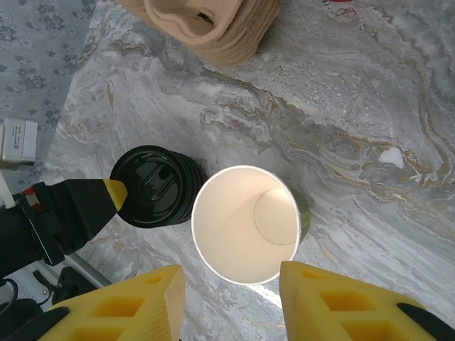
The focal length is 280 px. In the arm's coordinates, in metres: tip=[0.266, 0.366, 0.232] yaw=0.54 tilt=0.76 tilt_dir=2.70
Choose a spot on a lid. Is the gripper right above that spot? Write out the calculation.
Lid: pixel (149, 170)
Where the gripper would land: (329, 235)
Error right in the picture ~ -0.186 m
Error up in the picture ~ 0.075 m
Picture right, in the arm's axes = (cos(yaw), sin(yaw)) = (cos(0.54), sin(0.54)) = (0.858, 0.514)
Picture up, in the arm's axes = (-sin(yaw), cos(yaw)) = (-0.514, 0.858)
Move = error right * picture right + error up * picture up = -0.186 * (0.858, 0.514) + 0.075 * (-0.514, 0.858) = (-0.198, -0.031) m
New position = tip + move = (0.266, 0.366) + (-0.198, -0.031) = (0.068, 0.335) m
Distance to move = sqrt((-0.198)**2 + (-0.031)**2) = 0.200 m
Lined up (within 0.02 m)? 0.200 >= 0.02, so no
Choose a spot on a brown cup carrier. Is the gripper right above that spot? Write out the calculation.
Brown cup carrier: pixel (223, 31)
Where the gripper would land: (329, 235)
Error right in the picture ~ -0.057 m
Error up in the picture ~ 0.177 m
Picture right, in the arm's axes = (cos(yaw), sin(yaw)) = (cos(0.54), sin(0.54)) = (0.858, 0.514)
Picture up, in the arm's axes = (-sin(yaw), cos(yaw)) = (-0.514, 0.858)
Move = error right * picture right + error up * picture up = -0.057 * (0.858, 0.514) + 0.177 * (-0.514, 0.858) = (-0.140, 0.123) m
New position = tip + move = (0.266, 0.366) + (-0.140, 0.123) = (0.126, 0.489) m
Distance to move = sqrt((-0.140)**2 + 0.123**2) = 0.186 m
Lined up (within 0.02 m)? 0.186 >= 0.02, so no
